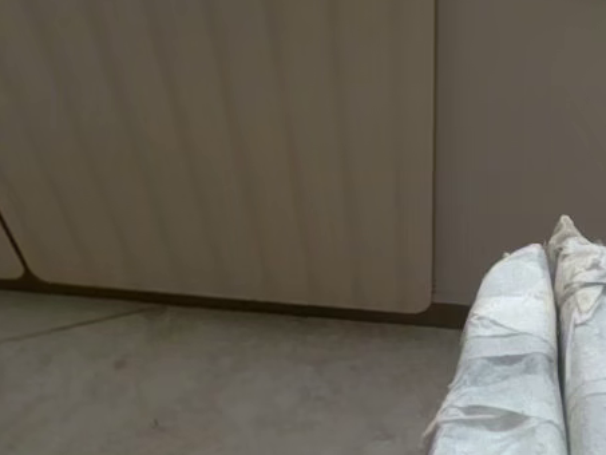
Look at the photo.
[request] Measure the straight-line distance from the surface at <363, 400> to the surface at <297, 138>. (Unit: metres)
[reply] 0.287 m
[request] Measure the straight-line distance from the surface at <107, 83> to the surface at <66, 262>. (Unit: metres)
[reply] 0.260 m
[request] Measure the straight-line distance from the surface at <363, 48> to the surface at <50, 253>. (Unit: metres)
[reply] 0.436 m
